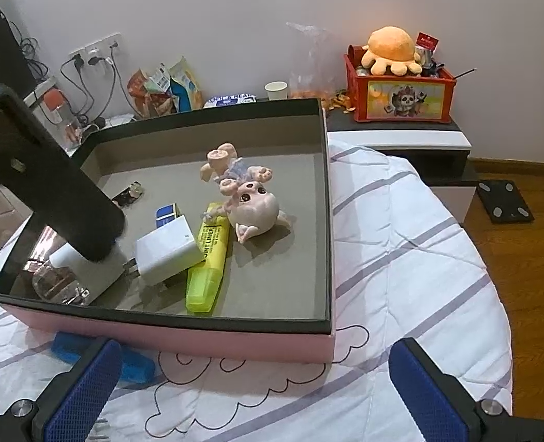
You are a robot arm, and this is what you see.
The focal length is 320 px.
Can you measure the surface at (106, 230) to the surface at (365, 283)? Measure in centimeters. 19.1 centimetres
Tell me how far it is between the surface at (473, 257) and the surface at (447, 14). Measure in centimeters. 106.6 centimetres
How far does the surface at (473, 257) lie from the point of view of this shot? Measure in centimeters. 22.3 centimetres
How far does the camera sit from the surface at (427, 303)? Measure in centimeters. 20.3 centimetres
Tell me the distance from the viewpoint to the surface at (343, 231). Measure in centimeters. 25.8 centimetres
